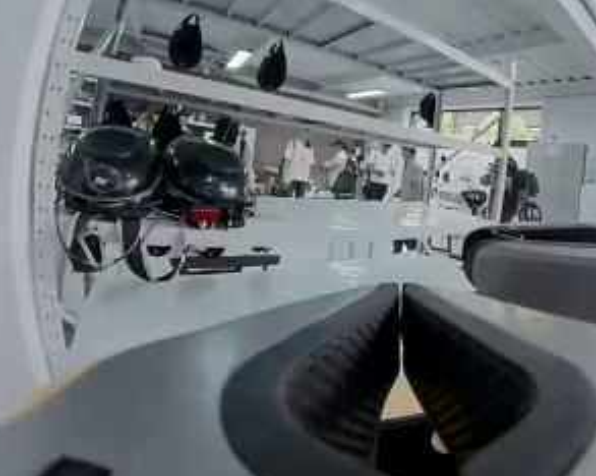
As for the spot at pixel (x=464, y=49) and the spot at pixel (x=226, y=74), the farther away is the spot at pixel (x=226, y=74).
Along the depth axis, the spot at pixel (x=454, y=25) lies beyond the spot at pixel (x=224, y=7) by 3.8ft.
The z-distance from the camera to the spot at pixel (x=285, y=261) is 6.1ft.
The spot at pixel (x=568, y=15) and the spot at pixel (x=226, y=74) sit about 15.0ft from each other.
